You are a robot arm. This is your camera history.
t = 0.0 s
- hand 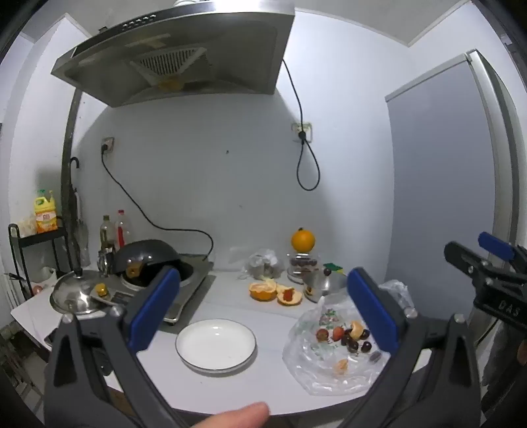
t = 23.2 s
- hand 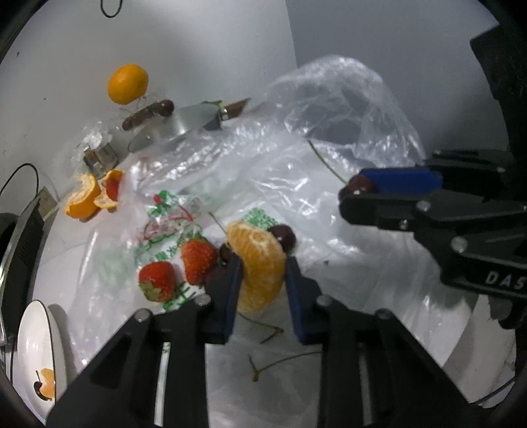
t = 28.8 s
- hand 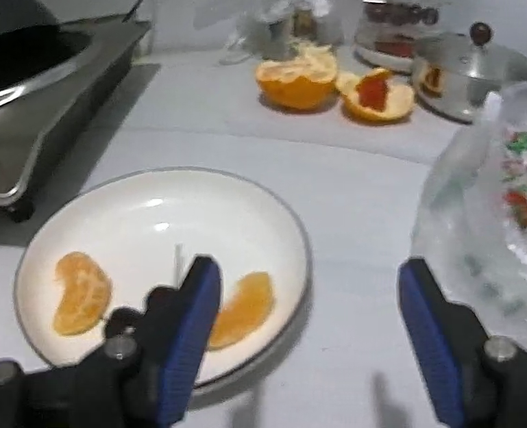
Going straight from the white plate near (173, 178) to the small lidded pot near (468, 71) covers three hundred fifty-one millimetres.
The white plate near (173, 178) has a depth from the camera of three hundred twelve millimetres.
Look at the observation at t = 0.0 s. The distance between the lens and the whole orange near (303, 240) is seven hundred fifty-one millimetres.
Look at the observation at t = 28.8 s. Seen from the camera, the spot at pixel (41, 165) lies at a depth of three hundred twenty-six millimetres.
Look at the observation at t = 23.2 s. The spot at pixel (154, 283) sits one hundred thirty-five millimetres from the camera.
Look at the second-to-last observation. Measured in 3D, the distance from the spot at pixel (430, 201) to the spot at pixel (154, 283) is one hundred eighty-four millimetres.
